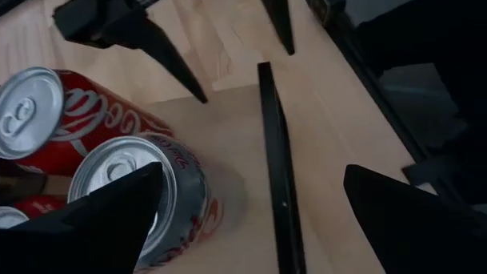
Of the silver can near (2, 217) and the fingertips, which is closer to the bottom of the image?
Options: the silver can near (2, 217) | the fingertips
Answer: the silver can near (2, 217)
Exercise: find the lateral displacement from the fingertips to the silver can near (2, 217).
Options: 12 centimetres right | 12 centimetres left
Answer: 12 centimetres left
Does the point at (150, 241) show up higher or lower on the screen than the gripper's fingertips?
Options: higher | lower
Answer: lower
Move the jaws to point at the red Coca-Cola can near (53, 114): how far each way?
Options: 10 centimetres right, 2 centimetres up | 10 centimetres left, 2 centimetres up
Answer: 10 centimetres left, 2 centimetres up
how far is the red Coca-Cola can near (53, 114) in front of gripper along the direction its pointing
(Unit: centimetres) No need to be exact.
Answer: 3 centimetres
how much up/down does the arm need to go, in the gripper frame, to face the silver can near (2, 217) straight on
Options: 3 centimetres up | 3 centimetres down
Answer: 3 centimetres down
